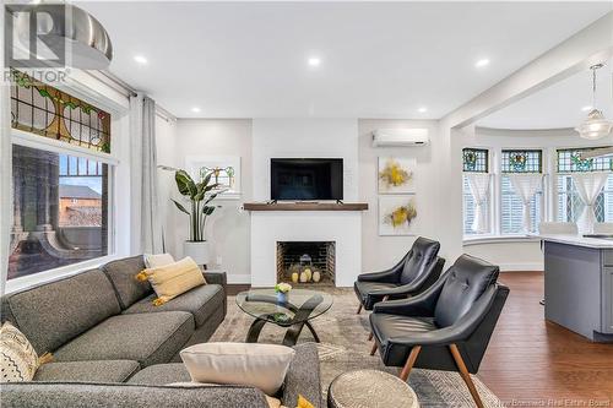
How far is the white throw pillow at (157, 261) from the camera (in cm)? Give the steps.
Endpoints: (144, 261), (174, 260)
Actual size ≈ 30.2 cm
Size in pixels = √((174 - 144)² + (261 - 260)²) = 30 px
Focal length ≈ 310 px
Distance from the camera = focal length · actual size / size in pixels = 310 · 30.2 / 30 = 312.1 cm
